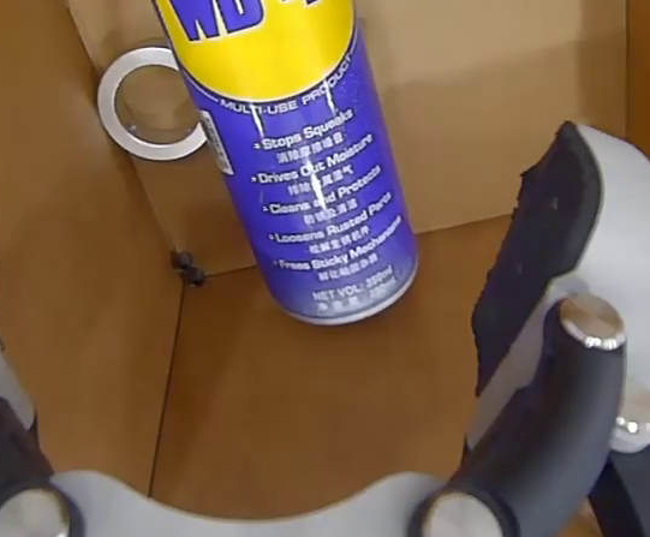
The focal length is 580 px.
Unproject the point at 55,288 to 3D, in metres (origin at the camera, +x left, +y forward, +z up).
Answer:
(0.083, 0.175, -0.007)

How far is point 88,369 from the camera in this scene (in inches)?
7.40

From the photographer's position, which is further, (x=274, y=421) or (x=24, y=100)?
(x=274, y=421)

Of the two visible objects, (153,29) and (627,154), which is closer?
(627,154)

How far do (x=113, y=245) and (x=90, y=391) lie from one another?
0.058 m

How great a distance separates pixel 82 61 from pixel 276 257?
11.1 cm

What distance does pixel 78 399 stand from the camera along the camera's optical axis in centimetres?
18.0

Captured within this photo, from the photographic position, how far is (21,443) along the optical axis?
75 millimetres

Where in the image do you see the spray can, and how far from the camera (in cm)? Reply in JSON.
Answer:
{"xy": [272, 71], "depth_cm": 16.5}

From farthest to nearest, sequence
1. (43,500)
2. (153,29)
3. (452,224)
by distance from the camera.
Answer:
1. (452,224)
2. (153,29)
3. (43,500)

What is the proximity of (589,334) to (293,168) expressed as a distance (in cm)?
12.4

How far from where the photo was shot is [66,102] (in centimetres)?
19.7

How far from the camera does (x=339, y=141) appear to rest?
7.27 inches

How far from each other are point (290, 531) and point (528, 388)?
0.035 m

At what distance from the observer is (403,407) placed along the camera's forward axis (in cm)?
22.8

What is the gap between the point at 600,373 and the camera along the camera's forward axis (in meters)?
0.076

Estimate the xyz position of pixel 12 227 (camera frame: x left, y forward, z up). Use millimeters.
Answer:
(89, 157, 10)

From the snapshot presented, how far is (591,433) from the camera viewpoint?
0.241 ft
